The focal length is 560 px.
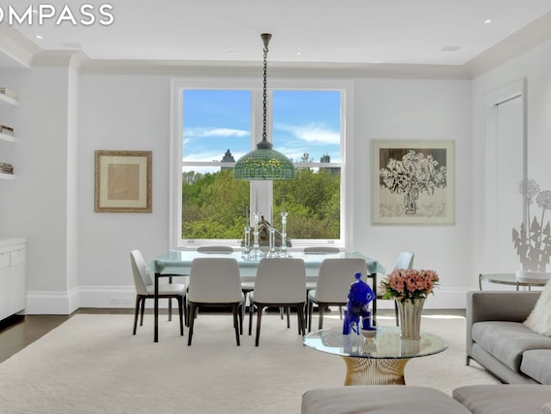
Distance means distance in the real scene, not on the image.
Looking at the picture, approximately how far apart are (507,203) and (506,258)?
0.60 metres

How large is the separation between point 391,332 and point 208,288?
1.84m

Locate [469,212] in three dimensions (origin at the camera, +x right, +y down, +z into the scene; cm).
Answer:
(233, 7, 675)

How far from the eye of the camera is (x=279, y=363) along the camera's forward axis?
429cm

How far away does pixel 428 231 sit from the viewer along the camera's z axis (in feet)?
22.1

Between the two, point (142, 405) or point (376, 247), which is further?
point (376, 247)

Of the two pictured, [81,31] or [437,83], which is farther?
[437,83]

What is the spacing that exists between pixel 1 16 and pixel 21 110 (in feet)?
4.92

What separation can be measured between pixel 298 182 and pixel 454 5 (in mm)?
2859

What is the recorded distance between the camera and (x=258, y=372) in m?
4.03

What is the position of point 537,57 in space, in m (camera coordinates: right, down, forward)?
(2.45, -1.40, 5.25)

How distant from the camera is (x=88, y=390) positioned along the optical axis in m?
3.60

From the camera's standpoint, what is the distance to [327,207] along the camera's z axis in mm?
6823

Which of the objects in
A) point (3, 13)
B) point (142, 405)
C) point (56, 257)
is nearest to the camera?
point (142, 405)

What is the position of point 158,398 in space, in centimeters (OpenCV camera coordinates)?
(-73, 119, 345)

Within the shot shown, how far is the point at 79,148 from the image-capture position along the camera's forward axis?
258 inches

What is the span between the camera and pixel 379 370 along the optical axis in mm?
3108

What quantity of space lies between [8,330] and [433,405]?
4.49 meters

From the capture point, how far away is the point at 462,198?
6754 mm

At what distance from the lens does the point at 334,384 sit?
3792 millimetres

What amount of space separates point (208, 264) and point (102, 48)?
2811 mm

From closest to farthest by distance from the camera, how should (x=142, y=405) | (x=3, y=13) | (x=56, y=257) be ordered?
(x=142, y=405) < (x=3, y=13) < (x=56, y=257)

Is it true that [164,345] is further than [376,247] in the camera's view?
No
